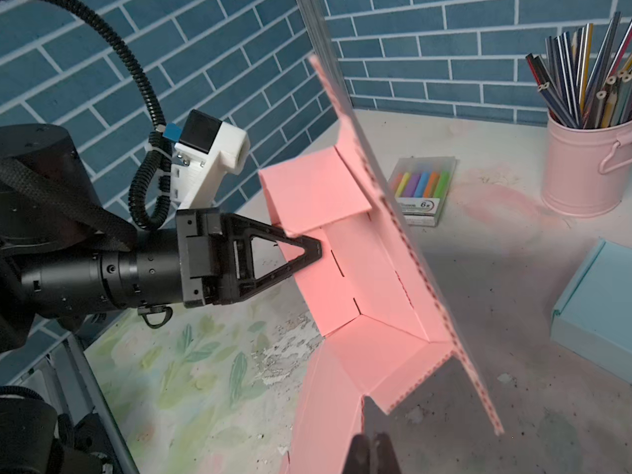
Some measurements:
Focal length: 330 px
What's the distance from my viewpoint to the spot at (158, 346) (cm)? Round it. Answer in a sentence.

The z-distance from the camera to the spot at (158, 346) is 54 centimetres.

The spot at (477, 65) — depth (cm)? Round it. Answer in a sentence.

Along the camera's viewing axis, the spot at (477, 65) is 58 centimetres out.

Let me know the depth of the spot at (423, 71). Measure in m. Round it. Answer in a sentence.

The spot at (423, 71) has a depth from the camera of 0.68 metres.

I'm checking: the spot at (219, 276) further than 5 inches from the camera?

Yes.

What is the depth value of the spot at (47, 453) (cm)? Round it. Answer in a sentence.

In this image, the depth of the spot at (47, 453) is roughly 36 centimetres.

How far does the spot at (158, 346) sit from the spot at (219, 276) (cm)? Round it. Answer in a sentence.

The spot at (219, 276) and the spot at (158, 346) sit about 35 centimetres from each other.

